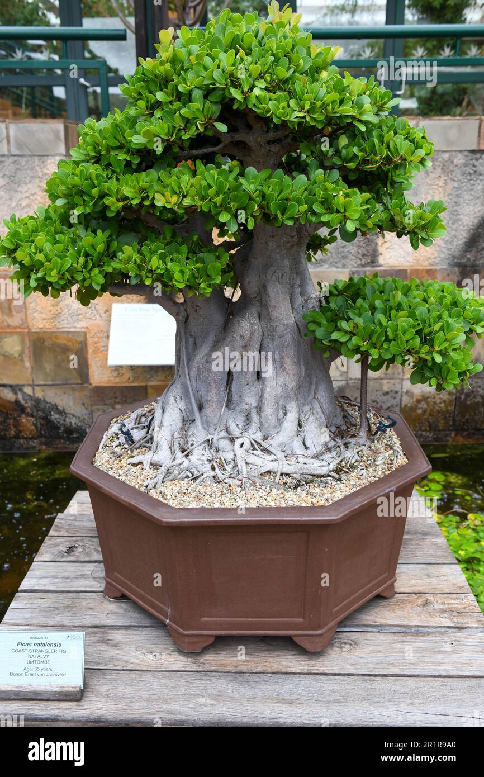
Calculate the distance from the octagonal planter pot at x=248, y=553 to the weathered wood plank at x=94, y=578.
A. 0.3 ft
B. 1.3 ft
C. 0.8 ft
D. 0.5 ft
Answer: B
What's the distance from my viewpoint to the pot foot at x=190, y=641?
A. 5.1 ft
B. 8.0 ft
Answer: A
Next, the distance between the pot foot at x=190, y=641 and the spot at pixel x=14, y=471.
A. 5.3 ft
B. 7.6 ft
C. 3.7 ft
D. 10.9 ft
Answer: C
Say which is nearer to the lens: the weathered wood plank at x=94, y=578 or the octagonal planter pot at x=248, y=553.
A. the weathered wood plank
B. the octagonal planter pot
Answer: B
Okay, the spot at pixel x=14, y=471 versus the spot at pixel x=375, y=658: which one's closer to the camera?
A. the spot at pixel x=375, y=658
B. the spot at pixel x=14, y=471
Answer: A
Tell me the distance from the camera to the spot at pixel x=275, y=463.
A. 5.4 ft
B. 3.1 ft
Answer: A
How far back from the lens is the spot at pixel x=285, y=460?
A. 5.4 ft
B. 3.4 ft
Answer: A
